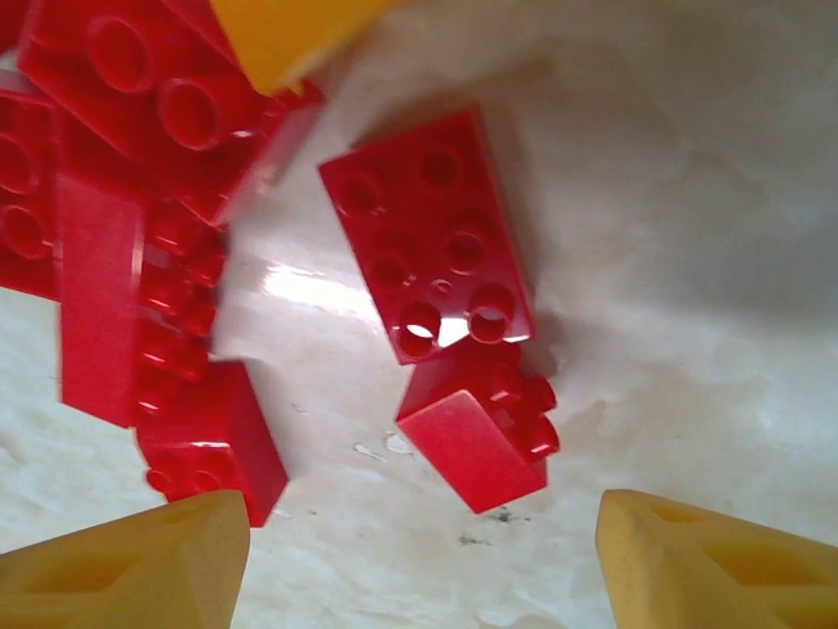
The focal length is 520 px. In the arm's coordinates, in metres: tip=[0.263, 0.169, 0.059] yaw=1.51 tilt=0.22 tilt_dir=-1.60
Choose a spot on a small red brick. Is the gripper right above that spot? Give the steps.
Small red brick: at (478, 439)
Spot straight below the gripper: (442, 444)
Offset right in the image: about 0.008 m
Offset up in the image: about 0.002 m
Image right, in the arm's axes = (cos(yaw), sin(yaw)) = (cos(1.51), sin(1.51)) = (0.061, 0.998)
Image up, in the arm's axes = (-sin(yaw), cos(yaw)) = (-0.998, 0.061)
Move = offset right * image right + offset up * image up = 0.008 * (0.061, 0.998) + 0.002 * (-0.998, 0.061) = (-0.002, 0.008) m
Target = tip + move = (0.263, 0.169) + (-0.002, 0.008) = (0.261, 0.177) m
Length of the move = sqrt((-0.002)^2 + 0.008^2) = 0.008 m
Lined up (within 0.02 m)? 0.008 < 0.02, so yes
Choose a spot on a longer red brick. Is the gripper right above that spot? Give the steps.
Longer red brick: at (432, 249)
Spot straight below the gripper: (442, 444)
Offset right in the image: about -0.004 m
Offset up in the image: about 0.041 m
Image right, in the arm's axes = (cos(yaw), sin(yaw)) = (cos(1.51), sin(1.51)) = (0.061, 0.998)
Image up, in the arm's axes = (-sin(yaw), cos(yaw)) = (-0.998, 0.061)
Move = offset right * image right + offset up * image up = -0.004 * (0.061, 0.998) + 0.041 * (-0.998, 0.061) = (-0.041, -0.001) m
Target = tip + move = (0.263, 0.169) + (-0.041, -0.001) = (0.222, 0.168) m
Length of the move = sqrt((-0.041)^2 + (-0.001)^2) = 0.041 m
Lined up (within 0.02 m)? 0.041 >= 0.02, so no
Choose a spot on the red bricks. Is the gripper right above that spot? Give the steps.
Red bricks: at (157, 197)
Spot straight below the gripper: (442, 444)
Offset right in the image: about -0.060 m
Offset up in the image: about 0.050 m
Image right, in the arm's axes = (cos(yaw), sin(yaw)) = (cos(1.51), sin(1.51)) = (0.061, 0.998)
Image up, in the arm's axes = (-sin(yaw), cos(yaw)) = (-0.998, 0.061)
Move = offset right * image right + offset up * image up = -0.060 * (0.061, 0.998) + 0.050 * (-0.998, 0.061) = (-0.054, -0.057) m
Target = tip + move = (0.263, 0.169) + (-0.054, -0.057) = (0.209, 0.112) m
Length of the move = sqrt((-0.054)^2 + (-0.057)^2) = 0.079 m
Lined up (within 0.02 m)? 0.079 >= 0.02, so no
